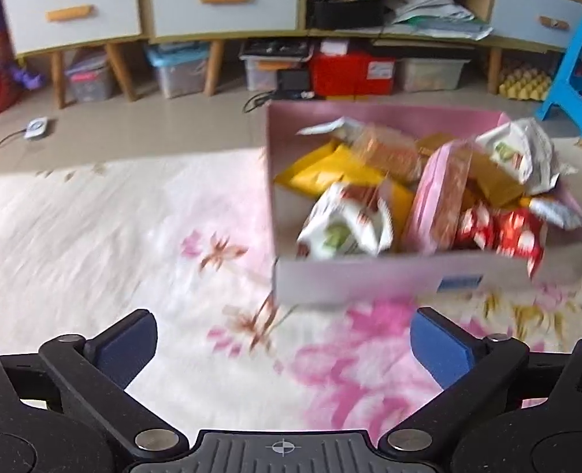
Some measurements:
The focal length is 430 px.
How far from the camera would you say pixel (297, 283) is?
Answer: Pixel (297, 283) sits about 263 millimetres away.
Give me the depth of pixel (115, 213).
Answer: Roughly 345 millimetres from the viewpoint.
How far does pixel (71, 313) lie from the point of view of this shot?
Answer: Around 273 millimetres.
